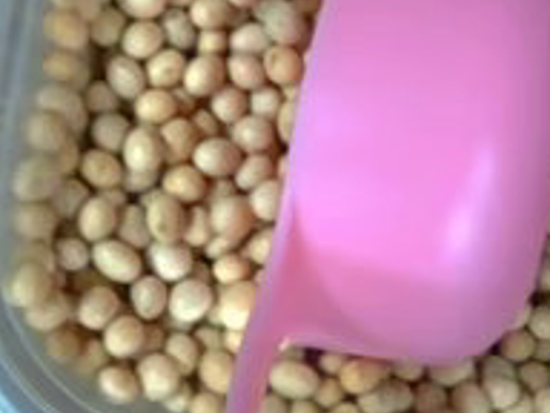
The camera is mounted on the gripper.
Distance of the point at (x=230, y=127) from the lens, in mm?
approx. 168 mm
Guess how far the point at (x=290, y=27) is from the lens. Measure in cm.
approx. 16.2 cm
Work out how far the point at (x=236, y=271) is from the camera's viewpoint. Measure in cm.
approx. 16.5 cm
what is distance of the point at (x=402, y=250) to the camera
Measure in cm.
approx. 13.2 cm
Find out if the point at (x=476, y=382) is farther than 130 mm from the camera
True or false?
true
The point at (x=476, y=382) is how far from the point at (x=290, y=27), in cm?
approx. 7.1 cm
